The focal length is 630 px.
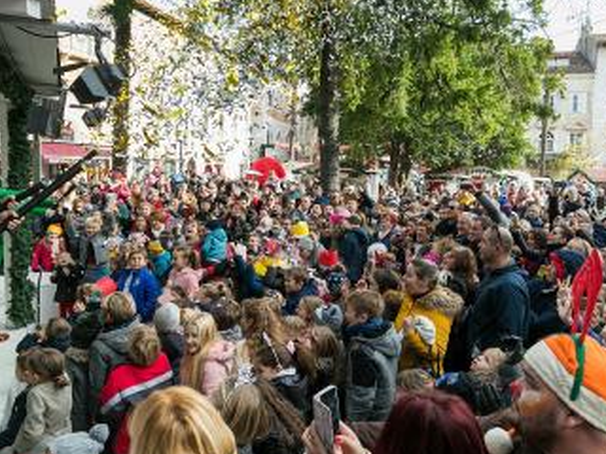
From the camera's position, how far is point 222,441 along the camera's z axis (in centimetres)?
231

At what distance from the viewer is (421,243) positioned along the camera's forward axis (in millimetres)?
10332

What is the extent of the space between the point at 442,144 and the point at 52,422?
33.5 m

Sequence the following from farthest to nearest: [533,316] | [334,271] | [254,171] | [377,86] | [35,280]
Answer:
[254,171], [377,86], [35,280], [334,271], [533,316]

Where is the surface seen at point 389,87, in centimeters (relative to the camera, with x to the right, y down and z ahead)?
(246, -397, 1772)

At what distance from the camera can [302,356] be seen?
14.0ft

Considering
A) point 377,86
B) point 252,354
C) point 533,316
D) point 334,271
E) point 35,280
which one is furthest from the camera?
point 377,86

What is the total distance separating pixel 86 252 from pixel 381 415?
226 inches

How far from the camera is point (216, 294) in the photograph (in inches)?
240

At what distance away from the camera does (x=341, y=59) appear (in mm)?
14402

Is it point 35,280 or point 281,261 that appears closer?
point 281,261

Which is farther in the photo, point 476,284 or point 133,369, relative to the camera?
point 476,284

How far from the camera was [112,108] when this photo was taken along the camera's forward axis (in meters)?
14.0

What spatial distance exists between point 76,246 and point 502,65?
11.4 meters

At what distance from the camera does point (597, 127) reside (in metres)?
50.4

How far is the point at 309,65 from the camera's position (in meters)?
14.4

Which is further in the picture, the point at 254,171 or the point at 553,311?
the point at 254,171

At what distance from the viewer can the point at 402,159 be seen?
3896cm

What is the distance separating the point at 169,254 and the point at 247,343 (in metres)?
4.68

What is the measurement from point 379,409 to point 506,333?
3.77 feet

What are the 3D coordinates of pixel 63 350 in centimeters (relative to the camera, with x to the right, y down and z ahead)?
(-179, 92, 486)

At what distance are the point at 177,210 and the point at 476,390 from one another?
1196cm

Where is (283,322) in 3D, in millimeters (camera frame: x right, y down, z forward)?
(-140, 687, 4635)
